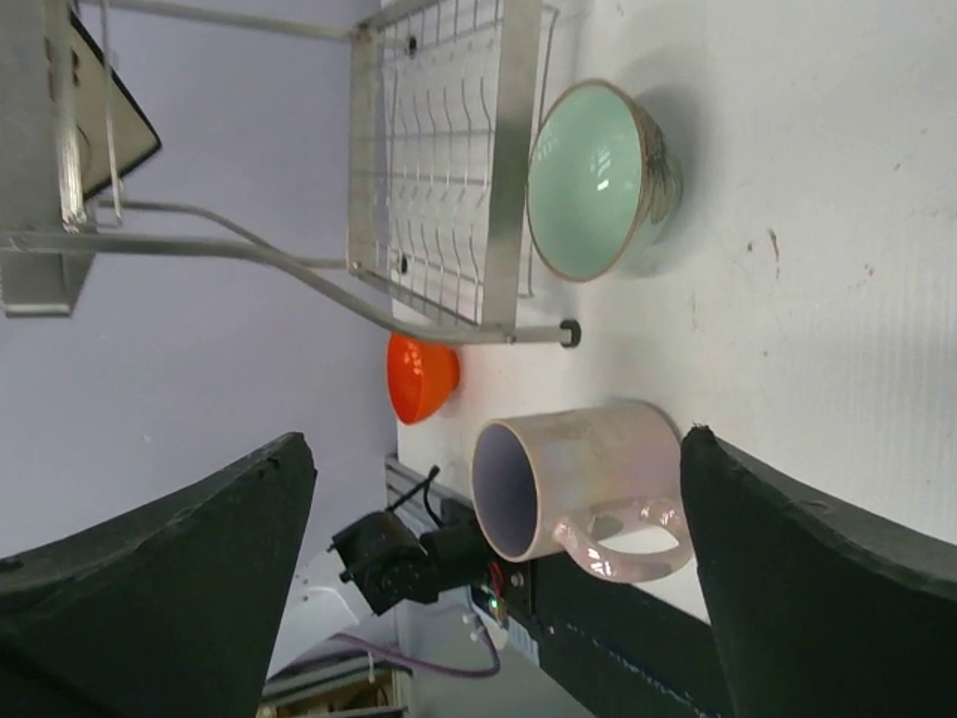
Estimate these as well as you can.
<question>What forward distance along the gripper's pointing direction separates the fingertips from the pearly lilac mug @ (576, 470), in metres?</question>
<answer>0.107 metres.</answer>
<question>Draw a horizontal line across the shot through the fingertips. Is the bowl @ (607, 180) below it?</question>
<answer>No.</answer>
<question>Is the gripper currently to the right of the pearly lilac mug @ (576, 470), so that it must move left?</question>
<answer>No.</answer>
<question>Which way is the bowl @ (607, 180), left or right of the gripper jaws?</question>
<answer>Right.</answer>
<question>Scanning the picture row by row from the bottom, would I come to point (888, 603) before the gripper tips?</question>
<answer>Yes.</answer>
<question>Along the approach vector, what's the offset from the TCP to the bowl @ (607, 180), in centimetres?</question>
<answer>28.5 centimetres.</answer>
